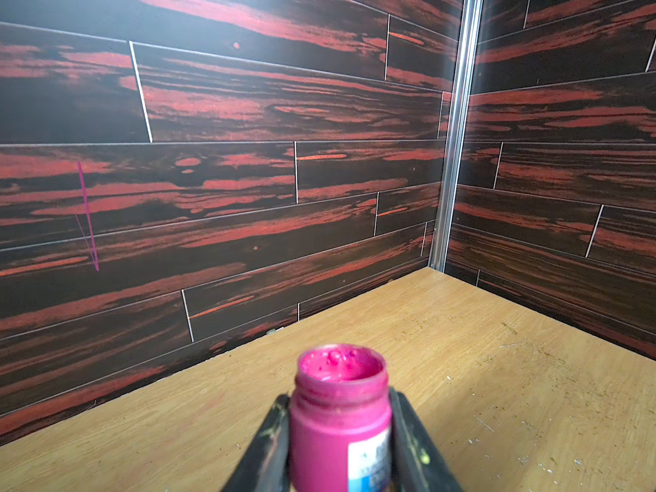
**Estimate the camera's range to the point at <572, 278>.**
Around 0.616 m.

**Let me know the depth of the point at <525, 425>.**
Around 0.396 m.

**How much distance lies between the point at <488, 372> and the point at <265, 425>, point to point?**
Around 0.542 m.

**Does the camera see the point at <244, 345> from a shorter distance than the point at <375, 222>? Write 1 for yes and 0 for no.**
1

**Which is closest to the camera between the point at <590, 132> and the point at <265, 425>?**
The point at <265, 425>.

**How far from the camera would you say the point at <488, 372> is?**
Around 0.489 m.

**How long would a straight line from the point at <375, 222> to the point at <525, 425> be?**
Around 0.464 m.

